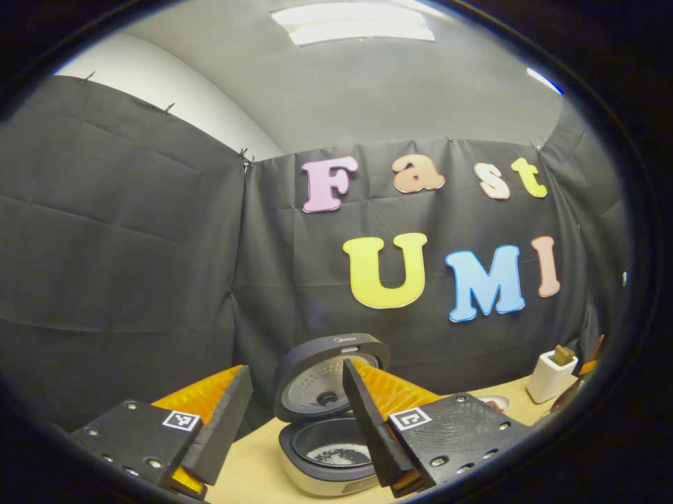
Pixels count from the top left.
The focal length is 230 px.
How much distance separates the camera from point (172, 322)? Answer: 63.6 cm, roughly.
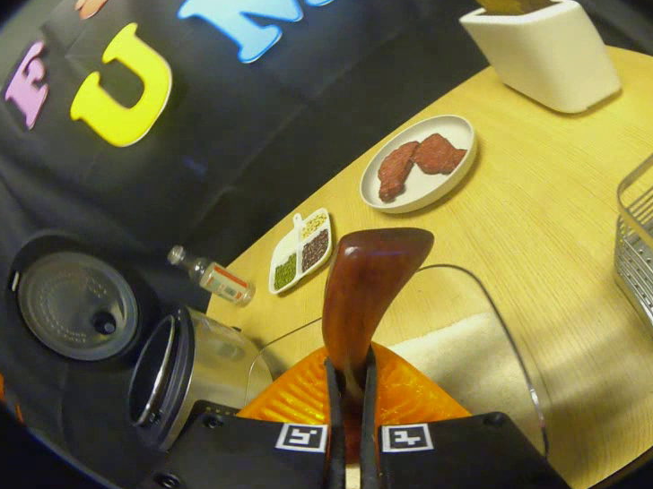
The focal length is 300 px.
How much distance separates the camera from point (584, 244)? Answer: 17.2 cm, roughly.
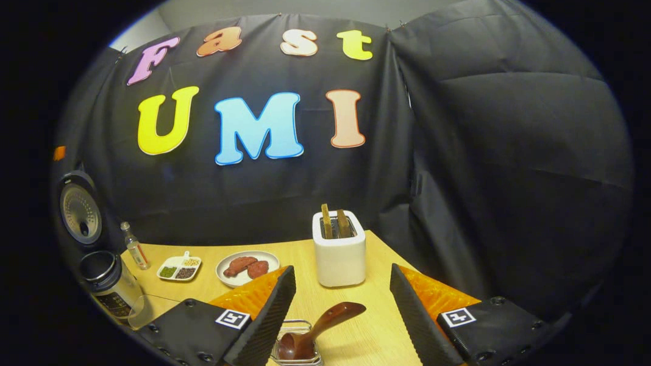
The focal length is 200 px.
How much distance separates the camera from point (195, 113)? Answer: 64.3 cm, roughly.
